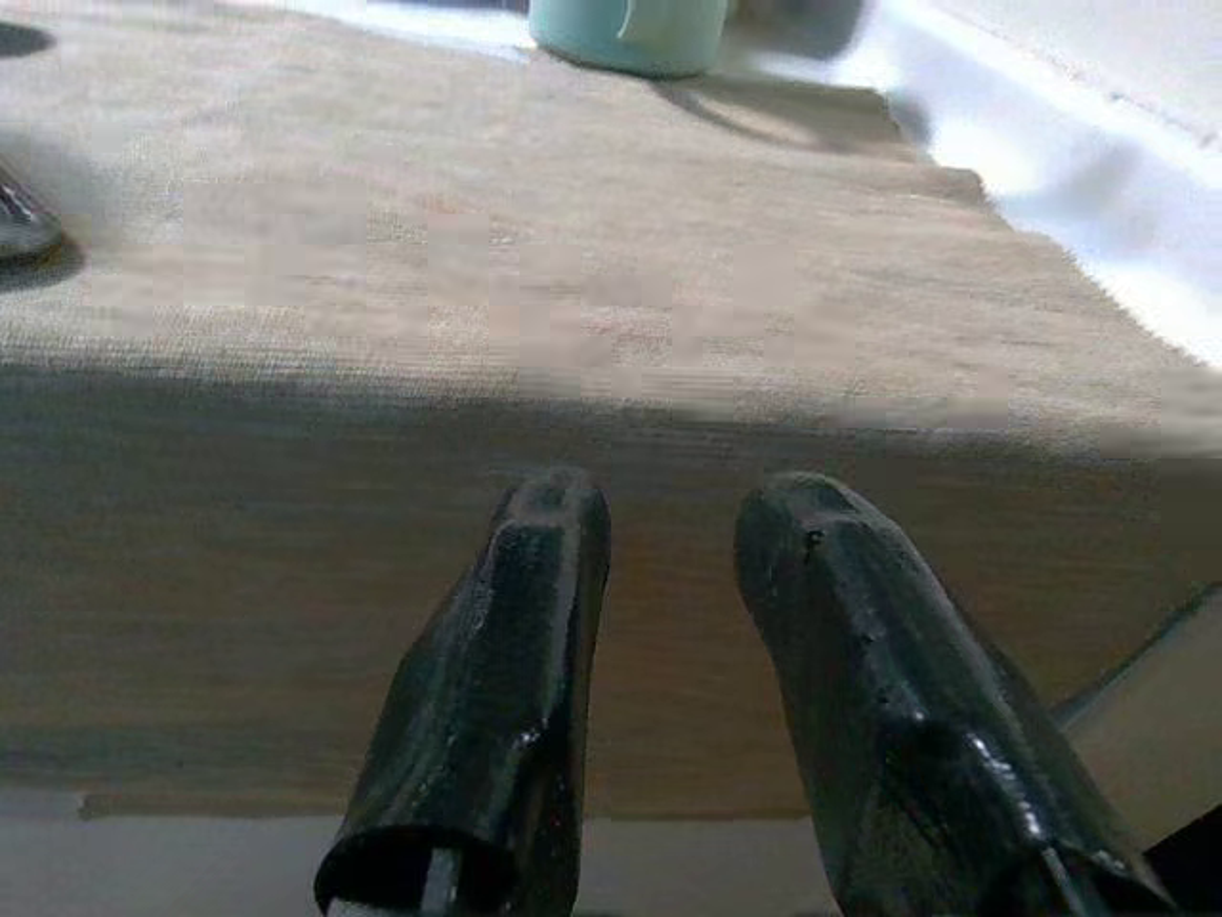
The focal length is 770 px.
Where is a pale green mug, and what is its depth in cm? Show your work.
Location: (638, 37)
Edge pixels: (535, 38), (718, 38)
Apparent span = 718 - 535 = 183 px
True span ≈ 7.5 cm
Depth = focal length * true span / apparent span = 770 * 7.5 / 183 = 31.6 cm
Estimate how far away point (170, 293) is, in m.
0.134
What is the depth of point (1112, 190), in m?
0.222
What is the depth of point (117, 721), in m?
0.186
